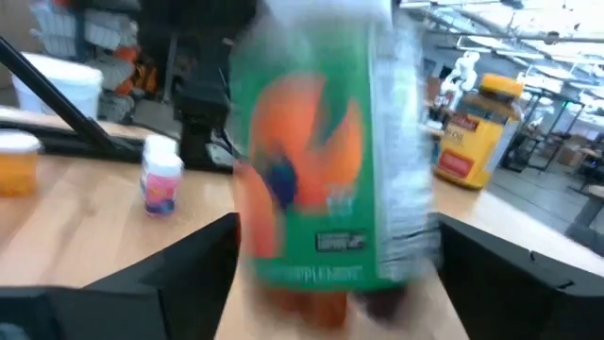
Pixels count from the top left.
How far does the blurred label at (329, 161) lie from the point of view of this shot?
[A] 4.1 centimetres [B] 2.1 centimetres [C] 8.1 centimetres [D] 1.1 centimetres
C
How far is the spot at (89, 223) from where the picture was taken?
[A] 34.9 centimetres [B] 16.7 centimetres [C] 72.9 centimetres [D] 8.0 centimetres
A
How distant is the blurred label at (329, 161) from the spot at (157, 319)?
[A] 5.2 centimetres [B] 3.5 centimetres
A
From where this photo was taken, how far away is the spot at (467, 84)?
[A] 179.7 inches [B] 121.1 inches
B
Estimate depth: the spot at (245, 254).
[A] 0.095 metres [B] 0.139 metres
A
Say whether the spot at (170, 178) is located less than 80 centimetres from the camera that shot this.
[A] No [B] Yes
B
